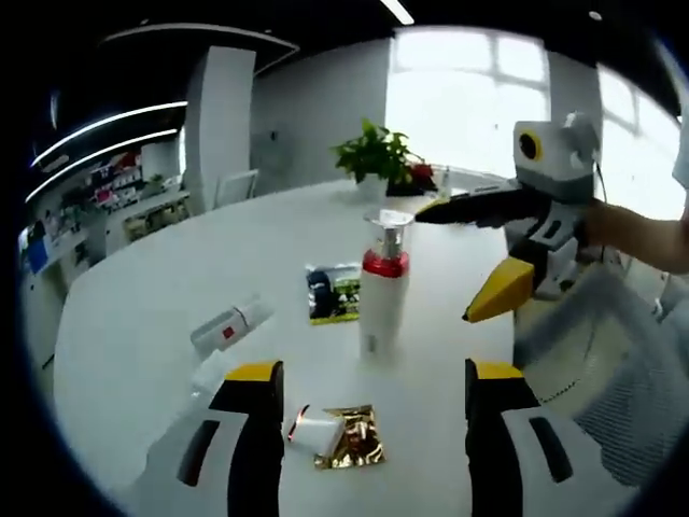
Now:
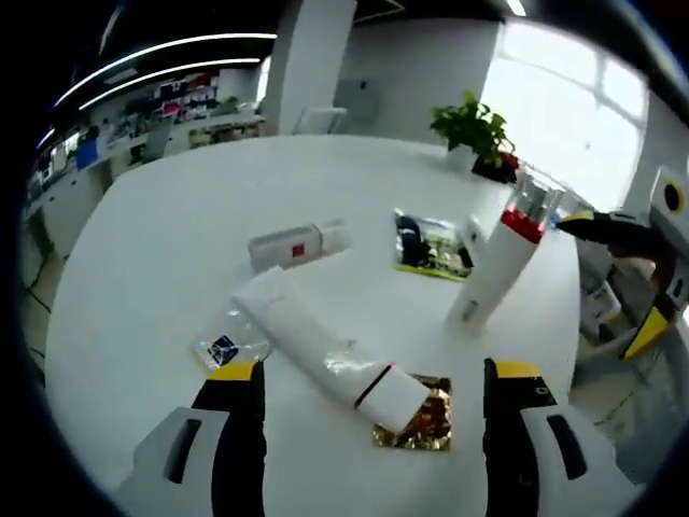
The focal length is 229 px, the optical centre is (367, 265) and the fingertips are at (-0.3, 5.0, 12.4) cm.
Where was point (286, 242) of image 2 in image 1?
[218, 329]
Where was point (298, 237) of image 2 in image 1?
[225, 322]
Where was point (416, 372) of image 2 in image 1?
[338, 406]
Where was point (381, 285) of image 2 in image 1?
[301, 343]
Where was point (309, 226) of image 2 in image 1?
[231, 310]
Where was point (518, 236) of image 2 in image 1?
[380, 276]
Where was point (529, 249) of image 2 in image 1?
[394, 283]
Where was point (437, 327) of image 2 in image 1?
[354, 364]
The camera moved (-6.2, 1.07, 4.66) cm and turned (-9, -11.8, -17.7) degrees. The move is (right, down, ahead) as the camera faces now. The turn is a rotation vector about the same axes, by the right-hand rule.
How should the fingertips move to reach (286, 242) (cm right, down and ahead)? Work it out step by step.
Same point in image 1: (218, 329)
Lens distortion: too large to triangulate
Depth by eye ≈ 23.2 cm
Right of the camera ≈ -8.5 cm
Down from the camera ≈ -2.4 cm
From the fingertips = (right, down, depth) - fingertips = (-8.5, -2.4, 23.2) - (-0.3, 5.0, 12.4) = (-8.2, -7.4, 10.8) cm
Between the fingers? no
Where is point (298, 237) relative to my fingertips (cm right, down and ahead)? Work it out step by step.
Same point in image 1: (225, 322)
Lens distortion: too large to triangulate
Depth by eye ≈ 24.1 cm
Right of the camera ≈ -7.5 cm
Down from the camera ≈ -3.1 cm
From the fingertips = (right, down, depth) - fingertips = (-7.5, -3.1, 24.1) - (-0.3, 5.0, 12.4) = (-7.2, -8.1, 11.7) cm
Between the fingers? no
